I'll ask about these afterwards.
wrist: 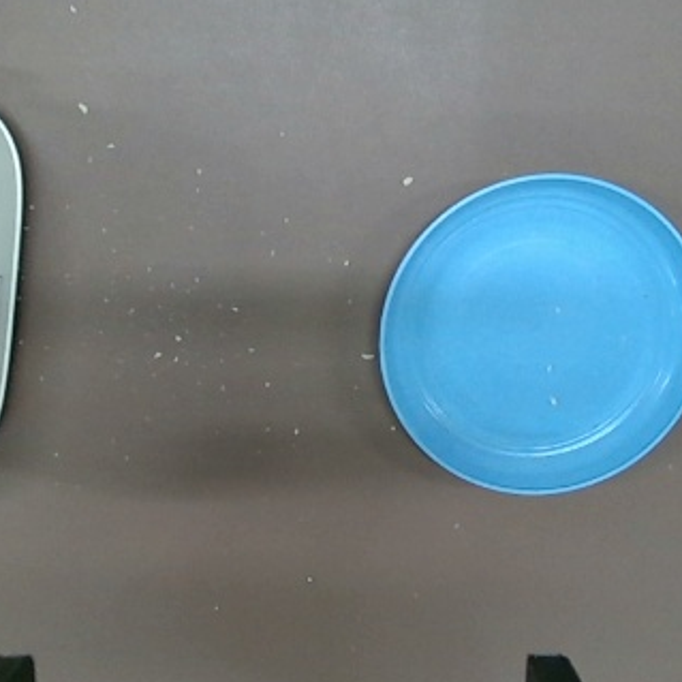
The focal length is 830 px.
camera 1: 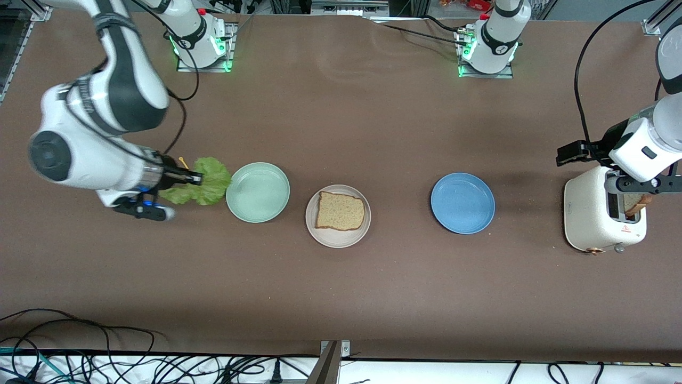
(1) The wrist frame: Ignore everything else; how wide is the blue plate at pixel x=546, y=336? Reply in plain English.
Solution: I'd put it at 20.0 centimetres.
